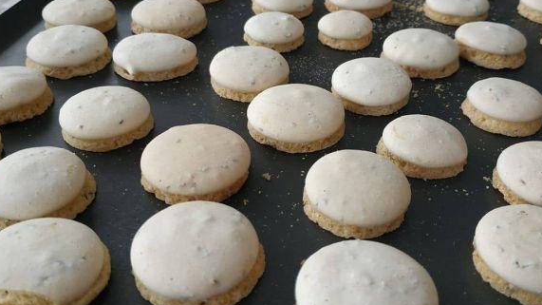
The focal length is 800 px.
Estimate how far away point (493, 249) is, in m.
0.242
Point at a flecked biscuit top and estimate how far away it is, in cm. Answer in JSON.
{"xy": [367, 298], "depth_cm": 22.2}
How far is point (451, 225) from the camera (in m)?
0.263
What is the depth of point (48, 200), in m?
0.252
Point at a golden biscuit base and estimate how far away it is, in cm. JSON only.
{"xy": [26, 302], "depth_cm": 21.7}
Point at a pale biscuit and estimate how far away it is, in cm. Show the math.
Location: (196, 258)
Opposite edges: (131, 265), (263, 252)
Span in pixels = sqrt((263 - 131)^2 + (265 - 252)^2) = 133 px
Actual span: about 3.9 cm
Distance from the camera = focal length * actual span / span in pixels = 800 * 3.9 / 133 = 23.5 cm
